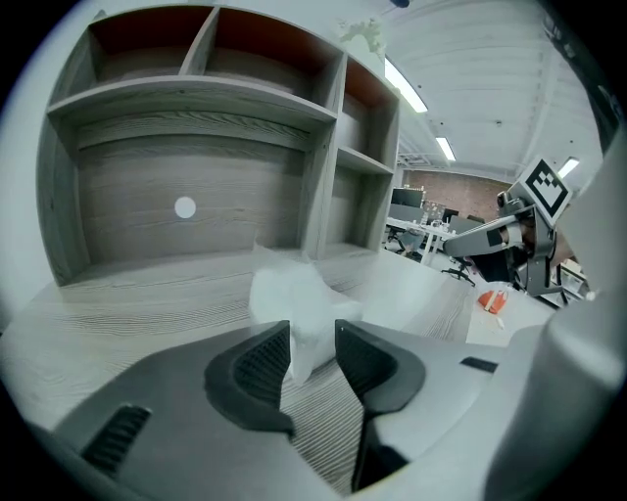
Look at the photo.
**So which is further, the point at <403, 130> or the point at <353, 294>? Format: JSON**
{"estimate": "point at <403, 130>"}

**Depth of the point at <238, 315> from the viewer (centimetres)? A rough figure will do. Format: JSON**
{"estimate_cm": 17}

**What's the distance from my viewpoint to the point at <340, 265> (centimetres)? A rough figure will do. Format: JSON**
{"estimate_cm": 36}

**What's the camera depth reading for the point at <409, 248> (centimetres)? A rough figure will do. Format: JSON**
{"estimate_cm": 254}

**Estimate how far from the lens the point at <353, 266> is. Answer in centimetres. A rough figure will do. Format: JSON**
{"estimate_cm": 36}

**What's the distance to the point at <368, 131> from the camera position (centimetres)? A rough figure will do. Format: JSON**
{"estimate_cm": 45}

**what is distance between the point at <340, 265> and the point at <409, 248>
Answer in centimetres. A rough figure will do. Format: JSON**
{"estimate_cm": 278}

